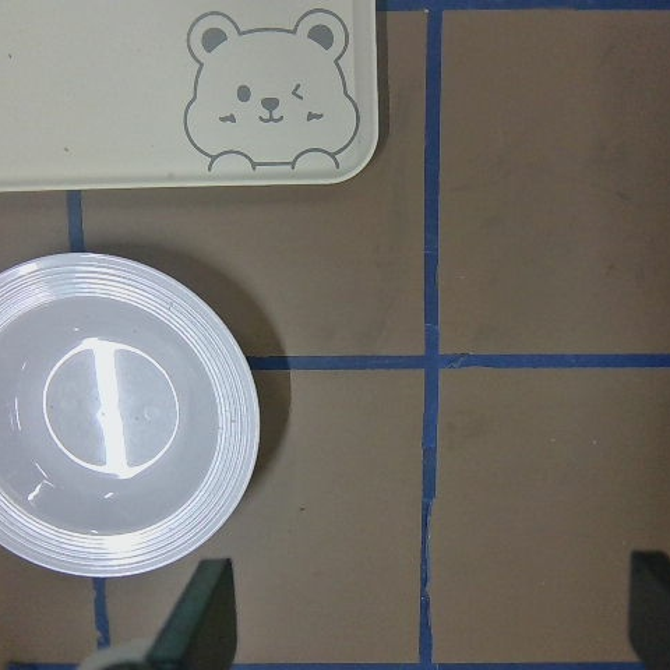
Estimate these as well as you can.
- wrist camera vertical offset from the tool axis to the pale tray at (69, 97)
(A) 7.3 inches up (B) 7.3 inches down
- A
- tool tip to the white round plate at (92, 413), distance please
(A) 27.5 inches (B) 7.5 inches (C) 52.6 inches (D) 14.4 inches
- D
- right of the claw: the pale tray?
(A) No (B) Yes
- A
- Estimate the distance between the camera and the pale tray.
(A) 50.6 inches (B) 87.8 inches (C) 29.2 inches (D) 16.8 inches
- D
